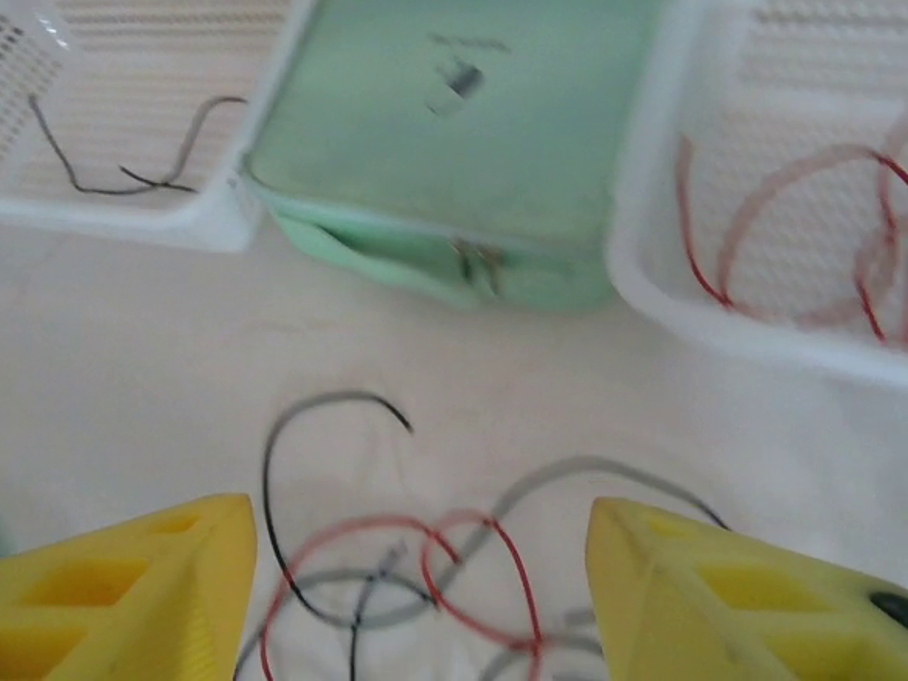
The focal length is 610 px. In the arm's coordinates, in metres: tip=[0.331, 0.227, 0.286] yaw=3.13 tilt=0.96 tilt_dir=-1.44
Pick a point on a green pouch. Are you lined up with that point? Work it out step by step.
Green pouch: pixel (438, 145)
Where the gripper would land, going straight down: (519, 596)
Offset right in the picture ~ -0.025 m
Offset up in the picture ~ 0.242 m
Picture right, in the arm's axes = (cos(yaw), sin(yaw)) = (cos(3.13), sin(3.13)) = (-1.000, 0.012)
Picture up, in the arm's axes = (-sin(yaw), cos(yaw)) = (-0.012, -1.000)
Move = offset right * picture right + offset up * picture up = -0.025 * (-1.000, 0.012) + 0.242 * (-0.012, -1.000) = (0.022, -0.242) m
Goal = tip + move = (0.331, 0.227) + (0.022, -0.242) = (0.353, -0.015) m
Distance to move = sqrt(0.022**2 + (-0.242)**2) = 0.243 m
Lined up (within 0.02 m)? 0.243 >= 0.02, so no
